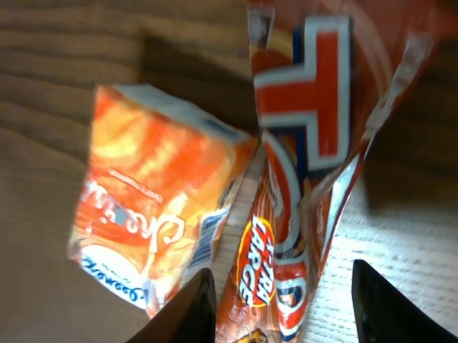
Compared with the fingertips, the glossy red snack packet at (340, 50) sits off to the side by 1.3 centimetres to the right.
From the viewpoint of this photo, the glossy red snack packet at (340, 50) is 6.4 centimetres away.
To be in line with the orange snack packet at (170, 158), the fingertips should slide 3.0 centimetres to the left.
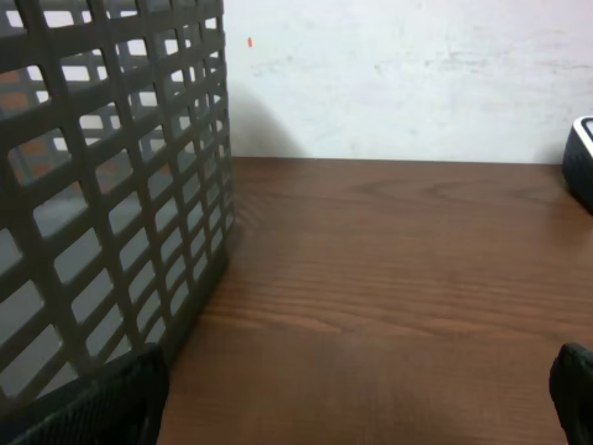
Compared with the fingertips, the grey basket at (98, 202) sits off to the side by 11.5 centimetres to the left.
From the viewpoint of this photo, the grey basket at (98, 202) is 17.8 centimetres away.
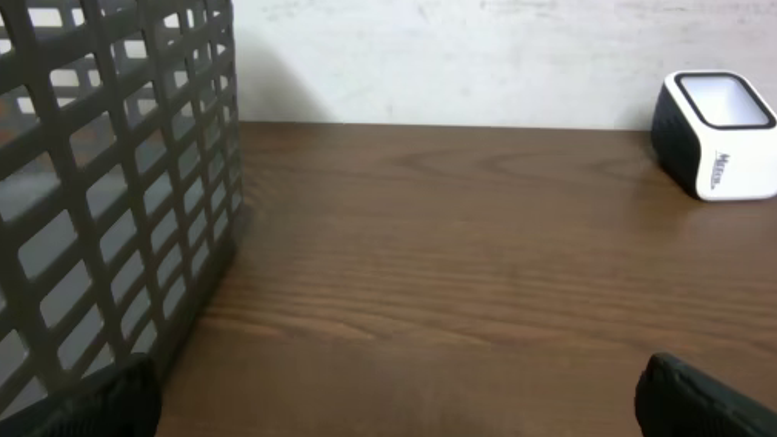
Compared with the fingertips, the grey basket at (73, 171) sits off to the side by 11.5 centimetres to the left.
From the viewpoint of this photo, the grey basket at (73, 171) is 17.8 centimetres away.
